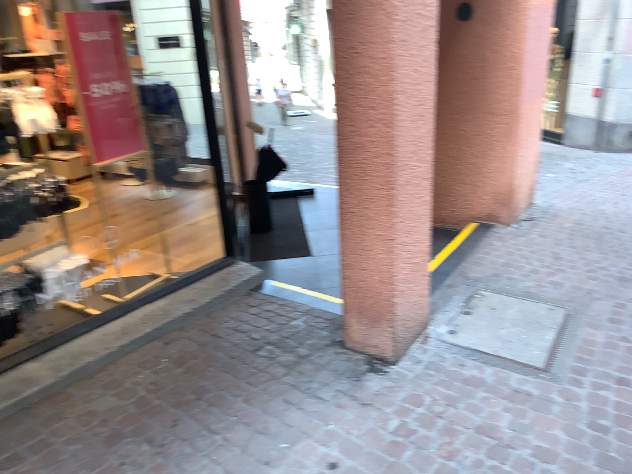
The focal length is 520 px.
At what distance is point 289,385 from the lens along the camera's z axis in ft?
8.17

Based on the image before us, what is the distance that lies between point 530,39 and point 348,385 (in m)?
3.17

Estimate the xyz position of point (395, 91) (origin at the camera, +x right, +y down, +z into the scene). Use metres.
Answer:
(0.35, -0.60, 2.16)

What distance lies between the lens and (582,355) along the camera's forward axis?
271cm

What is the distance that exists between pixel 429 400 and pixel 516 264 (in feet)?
6.16

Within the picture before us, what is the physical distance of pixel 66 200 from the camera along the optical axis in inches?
111

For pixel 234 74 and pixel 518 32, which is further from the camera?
pixel 518 32

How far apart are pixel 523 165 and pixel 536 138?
26 centimetres

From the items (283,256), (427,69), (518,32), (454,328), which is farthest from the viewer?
(283,256)

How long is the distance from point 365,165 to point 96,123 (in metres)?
1.57

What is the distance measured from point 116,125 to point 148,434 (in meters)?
1.74

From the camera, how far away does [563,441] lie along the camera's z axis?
83.1 inches

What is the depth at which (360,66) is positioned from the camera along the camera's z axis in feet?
7.32

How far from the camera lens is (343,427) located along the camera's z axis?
86.5 inches

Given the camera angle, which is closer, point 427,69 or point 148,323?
point 427,69

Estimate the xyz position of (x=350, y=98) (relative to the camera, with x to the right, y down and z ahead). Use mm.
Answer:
(177, -612, 2312)

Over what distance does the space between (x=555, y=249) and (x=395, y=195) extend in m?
2.42

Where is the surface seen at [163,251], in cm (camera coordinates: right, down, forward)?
(-138, 14, 487)

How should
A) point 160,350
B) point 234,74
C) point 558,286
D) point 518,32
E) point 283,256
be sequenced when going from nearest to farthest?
point 160,350
point 234,74
point 558,286
point 518,32
point 283,256

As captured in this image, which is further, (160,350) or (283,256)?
(283,256)

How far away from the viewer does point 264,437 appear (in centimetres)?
213

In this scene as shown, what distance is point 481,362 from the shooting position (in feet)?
8.80

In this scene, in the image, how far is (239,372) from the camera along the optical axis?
2.59 meters
